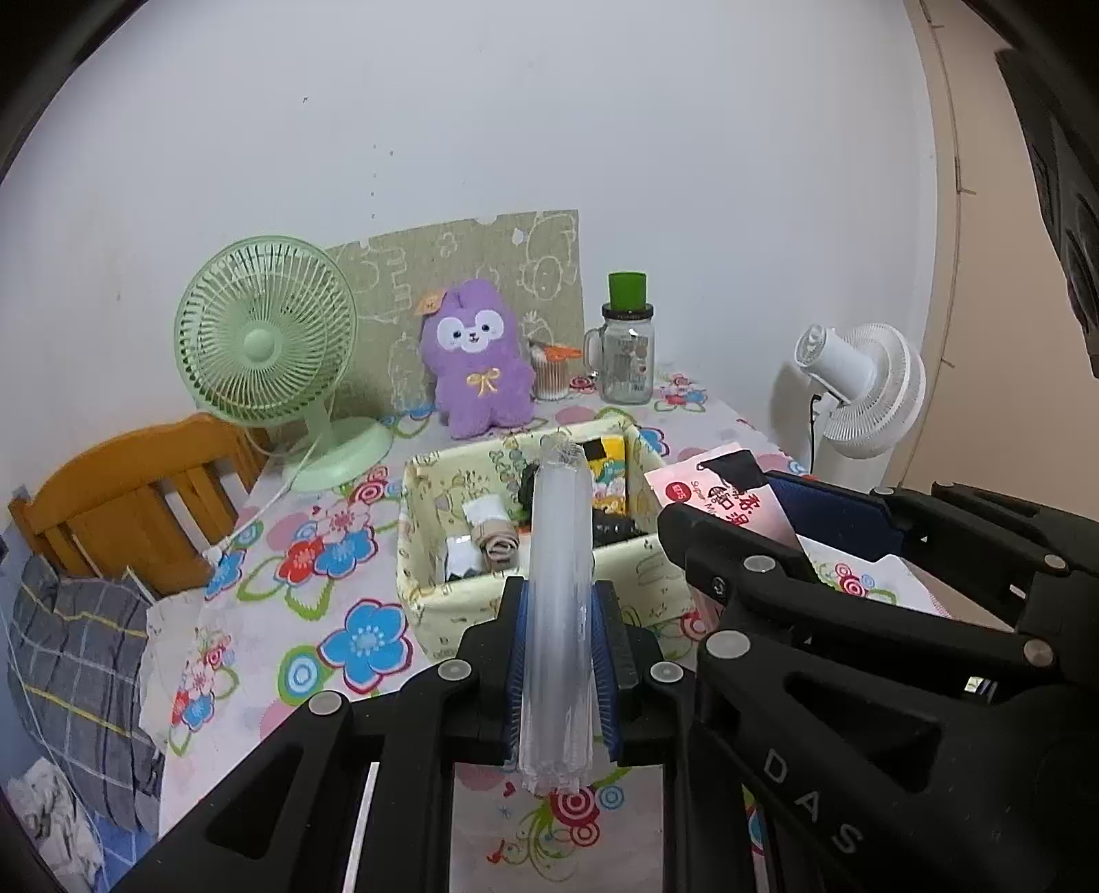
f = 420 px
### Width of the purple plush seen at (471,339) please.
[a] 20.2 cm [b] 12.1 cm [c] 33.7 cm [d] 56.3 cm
[b]

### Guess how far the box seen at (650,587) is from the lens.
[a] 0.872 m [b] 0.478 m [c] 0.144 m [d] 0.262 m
[d]

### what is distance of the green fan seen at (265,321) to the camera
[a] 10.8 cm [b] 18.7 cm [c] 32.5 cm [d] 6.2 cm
[c]

